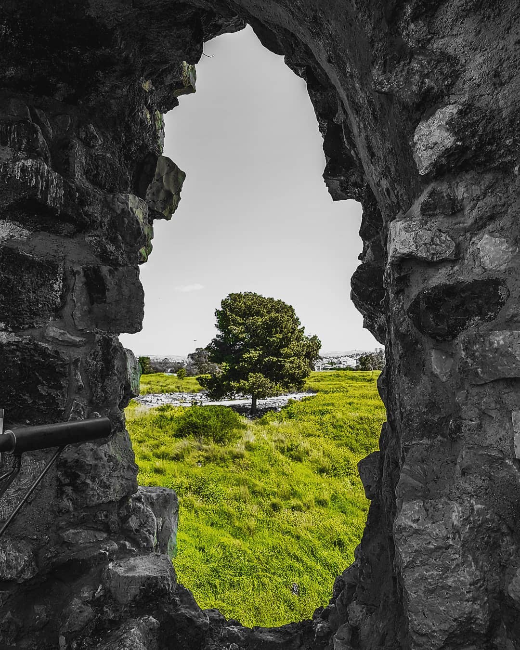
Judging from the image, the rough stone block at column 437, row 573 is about 0.36 m long.
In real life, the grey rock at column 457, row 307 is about 0.26 m long.
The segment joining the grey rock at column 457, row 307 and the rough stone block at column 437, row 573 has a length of 0.67 m.
